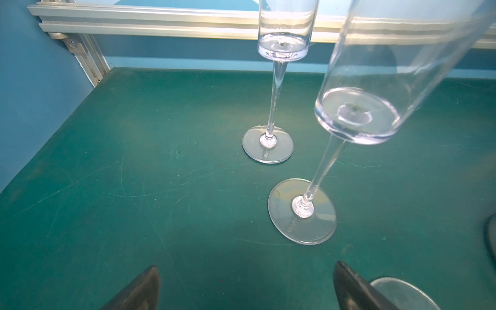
1. What lateral offset do the fingertips have to make up to be aligned with the stem at <326, 166>? Reply in plain English.
Roughly 6.2 centimeters to the right for the stem at <326, 166>.
2. If the end effector travels 4 centimeters straight along where it's pointed, does it stop short of the stem at <326, 166>?
Yes.
